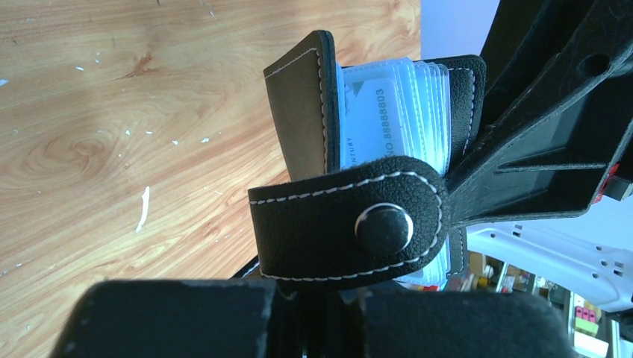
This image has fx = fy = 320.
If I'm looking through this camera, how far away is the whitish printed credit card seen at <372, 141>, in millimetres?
That's 98 millimetres.
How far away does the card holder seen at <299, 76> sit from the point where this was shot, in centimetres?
The card holder seen at <299, 76> sits about 10.4 centimetres away.
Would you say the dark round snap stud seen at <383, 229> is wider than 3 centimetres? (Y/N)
N
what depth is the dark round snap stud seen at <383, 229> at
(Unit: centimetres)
Its depth is about 7.1 centimetres.
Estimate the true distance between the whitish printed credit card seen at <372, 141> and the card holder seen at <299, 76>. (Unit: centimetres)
Best guess: 3.2 centimetres.
